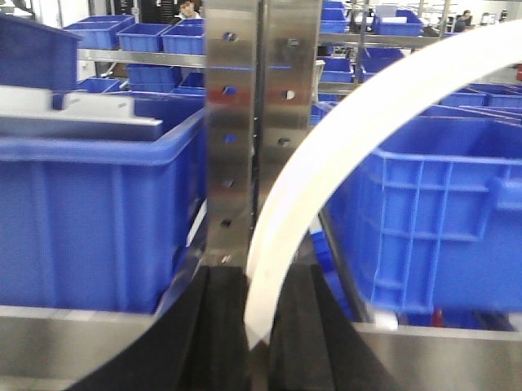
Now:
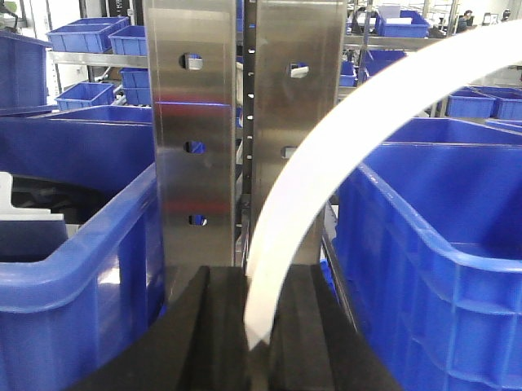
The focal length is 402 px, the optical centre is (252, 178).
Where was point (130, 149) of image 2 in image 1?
hidden
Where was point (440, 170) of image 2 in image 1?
[408, 137]
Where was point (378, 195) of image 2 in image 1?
hidden
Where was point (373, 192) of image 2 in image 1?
hidden
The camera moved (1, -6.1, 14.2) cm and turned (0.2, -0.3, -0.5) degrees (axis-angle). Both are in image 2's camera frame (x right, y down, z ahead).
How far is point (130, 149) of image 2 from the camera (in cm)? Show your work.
Same point in image 1: hidden, so can't triangulate
Estimated depth ≈ 65.3 cm
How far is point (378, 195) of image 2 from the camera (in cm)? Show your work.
Same point in image 1: hidden, so can't triangulate
Estimated depth ≈ 37.4 cm
